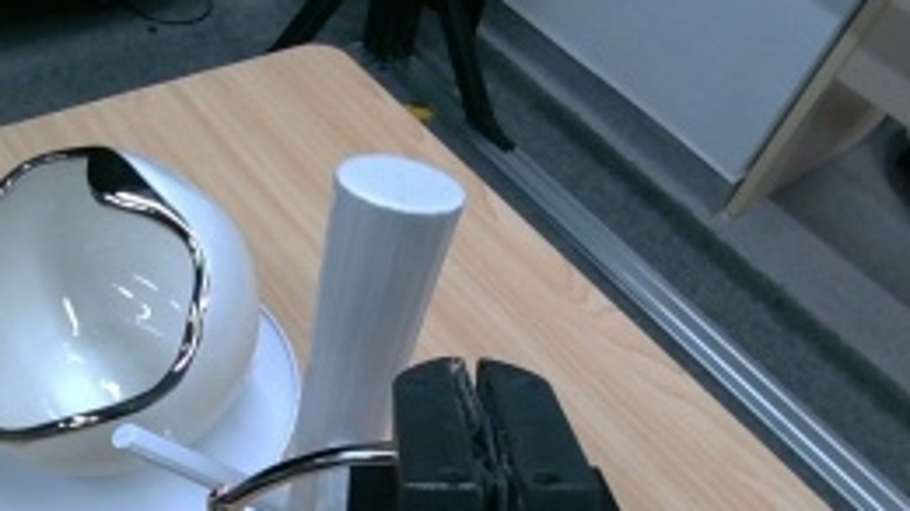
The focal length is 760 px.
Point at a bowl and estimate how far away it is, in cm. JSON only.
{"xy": [92, 288], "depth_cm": 35.7}
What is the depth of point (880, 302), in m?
1.458
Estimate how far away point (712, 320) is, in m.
1.357
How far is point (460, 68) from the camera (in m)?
1.470
